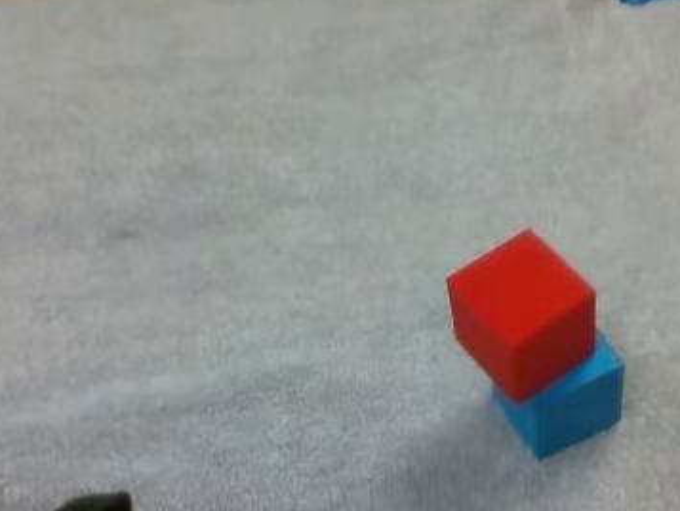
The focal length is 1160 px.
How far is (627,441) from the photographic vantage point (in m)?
0.43

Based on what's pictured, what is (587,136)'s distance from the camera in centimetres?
54.0

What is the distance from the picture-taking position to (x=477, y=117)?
558mm

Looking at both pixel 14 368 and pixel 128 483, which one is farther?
pixel 14 368

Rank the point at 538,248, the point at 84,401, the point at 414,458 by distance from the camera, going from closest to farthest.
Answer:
the point at 538,248, the point at 414,458, the point at 84,401

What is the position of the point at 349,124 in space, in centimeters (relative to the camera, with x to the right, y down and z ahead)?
(0.5, -6.3, 56.6)

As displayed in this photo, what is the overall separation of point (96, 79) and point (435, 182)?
0.619 feet

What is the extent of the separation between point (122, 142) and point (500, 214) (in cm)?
18.9

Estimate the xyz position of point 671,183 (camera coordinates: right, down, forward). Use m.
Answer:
(0.149, -0.032, 0.512)

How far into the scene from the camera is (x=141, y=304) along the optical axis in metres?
0.51

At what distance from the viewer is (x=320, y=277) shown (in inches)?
19.95

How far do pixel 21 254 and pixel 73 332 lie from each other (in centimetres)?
5.5

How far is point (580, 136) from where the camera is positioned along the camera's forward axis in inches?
21.28

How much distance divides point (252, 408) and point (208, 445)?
0.073 feet

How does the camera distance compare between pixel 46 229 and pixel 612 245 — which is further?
pixel 46 229

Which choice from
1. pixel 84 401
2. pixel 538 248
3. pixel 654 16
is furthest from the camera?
pixel 654 16

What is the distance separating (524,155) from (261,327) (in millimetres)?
148

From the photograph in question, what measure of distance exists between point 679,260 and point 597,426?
3.77 inches

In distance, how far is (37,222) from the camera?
550 mm

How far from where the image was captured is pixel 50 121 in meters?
0.59

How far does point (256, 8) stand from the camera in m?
0.63

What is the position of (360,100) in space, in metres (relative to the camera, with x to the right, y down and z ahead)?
(0.011, -0.076, 0.576)

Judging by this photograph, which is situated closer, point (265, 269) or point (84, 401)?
point (84, 401)
